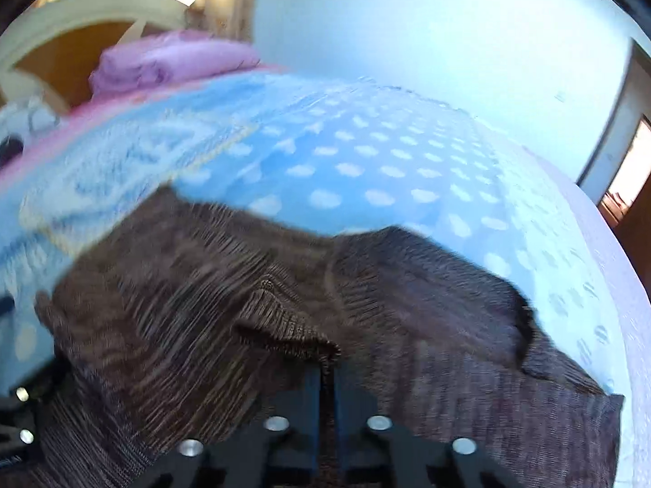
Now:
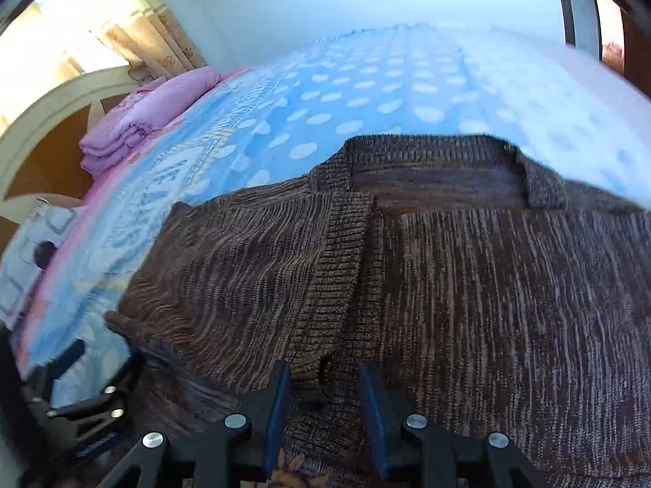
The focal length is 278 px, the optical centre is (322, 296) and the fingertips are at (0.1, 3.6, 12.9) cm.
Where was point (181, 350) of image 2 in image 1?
[117, 394]
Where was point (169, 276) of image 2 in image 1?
[125, 280]
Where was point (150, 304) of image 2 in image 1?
[93, 301]
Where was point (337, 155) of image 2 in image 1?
[372, 235]
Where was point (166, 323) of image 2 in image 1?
[105, 344]
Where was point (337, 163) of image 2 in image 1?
[368, 243]
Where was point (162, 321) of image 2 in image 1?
[102, 339]
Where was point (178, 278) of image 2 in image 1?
[136, 292]
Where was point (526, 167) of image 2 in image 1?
[534, 334]
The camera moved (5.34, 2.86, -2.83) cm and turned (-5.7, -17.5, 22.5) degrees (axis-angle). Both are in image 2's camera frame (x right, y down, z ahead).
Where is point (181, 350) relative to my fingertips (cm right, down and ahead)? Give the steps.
Match in image 1: (117, 394)
Lens distortion: significant, but it mostly cancels in the depth
Corrected for the turn = (117, 394) rotated by (5.7, 17.5, -22.5) degrees = (267, 398)
Shift in x = 267 - 181 = 86 px
Pixels from centre = 267 - 322 = -55 px
Depth = (focal length · move right - pixels from centre · move ahead) / shift = (278 · 5.34 - (-55) · (-2.83)) / 86 = (1484.52 - 155.65) / 86 = 1328.87 / 86 = 15.5 cm
Right of the camera ≈ -8.8 cm
Down from the camera ≈ 3.3 cm
Offset = (right, down, depth) - fingertips = (-8.8, 3.3, 15.5) - (0.1, 3.6, 12.9) = (-8.9, -0.3, 2.6) cm
Between the fingers? no
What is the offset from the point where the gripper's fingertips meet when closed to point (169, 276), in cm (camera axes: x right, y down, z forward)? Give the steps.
Match in image 1: (125, 280)
Lens distortion: significant, but it mostly cancels in the depth
Corrected for the turn = (125, 280) rotated by (5.7, 17.5, -22.5) degrees = (233, 308)
Shift in x = 233 - 169 = 64 px
Pixels from centre = 233 - 322 = -89 px
Depth = (focal length · move right - pixels from centre · move ahead) / shift = (278 · 5.34 - (-89) · (-2.83)) / 64 = (1484.52 - 251.87) / 64 = 1232.65 / 64 = 19.3 cm
Right of the camera ≈ -12.0 cm
Down from the camera ≈ -1.5 cm
Offset = (right, down, depth) - fingertips = (-12.0, -1.5, 19.3) - (0.1, 3.6, 12.9) = (-12.1, -5.1, 6.4) cm
Between the fingers? no
